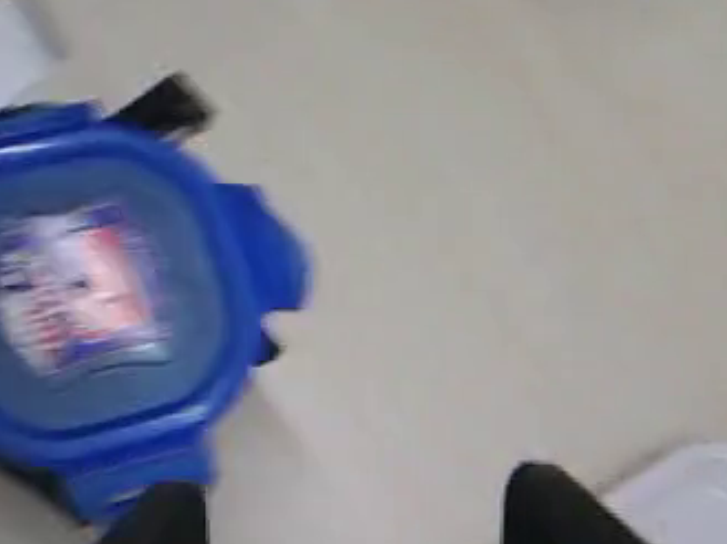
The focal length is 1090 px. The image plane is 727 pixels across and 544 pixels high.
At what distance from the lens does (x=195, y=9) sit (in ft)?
1.661

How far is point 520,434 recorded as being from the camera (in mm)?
462

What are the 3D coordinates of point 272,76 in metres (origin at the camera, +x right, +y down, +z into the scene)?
(-0.042, -0.090, 0.501)

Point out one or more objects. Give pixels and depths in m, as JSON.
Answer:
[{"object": "lid", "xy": [74, 301], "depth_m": 0.270}]

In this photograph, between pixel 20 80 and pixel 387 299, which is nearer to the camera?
pixel 20 80

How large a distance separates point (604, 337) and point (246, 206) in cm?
24.4

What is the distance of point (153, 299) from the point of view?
0.897 feet

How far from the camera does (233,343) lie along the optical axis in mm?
272

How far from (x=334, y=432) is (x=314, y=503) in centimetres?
3.0

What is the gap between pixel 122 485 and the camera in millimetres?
269

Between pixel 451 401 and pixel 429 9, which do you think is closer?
pixel 451 401

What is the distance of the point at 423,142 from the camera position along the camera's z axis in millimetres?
501

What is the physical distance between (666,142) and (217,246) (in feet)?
1.004

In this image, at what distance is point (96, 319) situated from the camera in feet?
0.884

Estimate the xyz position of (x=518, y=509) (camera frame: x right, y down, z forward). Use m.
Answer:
(0.015, 0.024, 0.109)

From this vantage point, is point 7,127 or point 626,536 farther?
point 7,127

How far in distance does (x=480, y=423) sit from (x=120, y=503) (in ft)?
0.723

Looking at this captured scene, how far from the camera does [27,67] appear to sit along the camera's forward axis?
301mm
